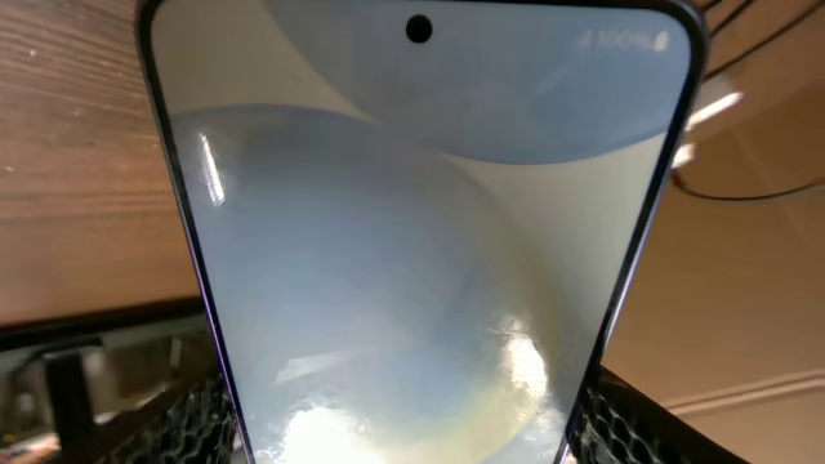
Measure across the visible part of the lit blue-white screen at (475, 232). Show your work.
Real size ≈ 7.6 cm
Edge pixels: (187, 232), (646, 232)
Size in the image = 646 − 187 = 459 px
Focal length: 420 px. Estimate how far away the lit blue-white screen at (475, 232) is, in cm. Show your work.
Distance = focal length × real size / size in the image = 420 × 7.6 / 459 = 7.0 cm
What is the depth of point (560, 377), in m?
0.082
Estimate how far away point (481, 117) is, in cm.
6.2
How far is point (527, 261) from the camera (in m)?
0.072
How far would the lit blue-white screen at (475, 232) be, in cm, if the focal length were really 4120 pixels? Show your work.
Distance = focal length × real size / size in the image = 4120 × 7.6 / 459 = 68.2 cm
